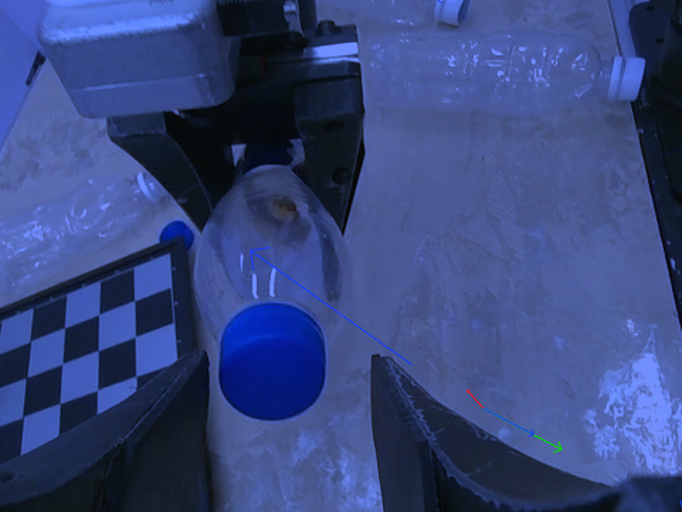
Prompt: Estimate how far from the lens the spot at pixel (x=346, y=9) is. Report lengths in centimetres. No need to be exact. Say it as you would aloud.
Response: sixty-one centimetres

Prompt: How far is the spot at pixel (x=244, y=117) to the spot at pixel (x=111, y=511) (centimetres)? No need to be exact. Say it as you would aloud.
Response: sixteen centimetres

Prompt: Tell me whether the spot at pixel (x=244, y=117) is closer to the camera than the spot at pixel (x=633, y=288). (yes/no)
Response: yes

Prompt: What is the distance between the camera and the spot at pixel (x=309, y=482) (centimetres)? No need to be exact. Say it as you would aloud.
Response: thirty-six centimetres

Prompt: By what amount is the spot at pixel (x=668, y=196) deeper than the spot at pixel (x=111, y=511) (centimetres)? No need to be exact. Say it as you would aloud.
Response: thirty-two centimetres

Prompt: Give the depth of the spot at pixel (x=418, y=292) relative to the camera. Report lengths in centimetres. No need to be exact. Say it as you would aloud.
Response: forty-one centimetres

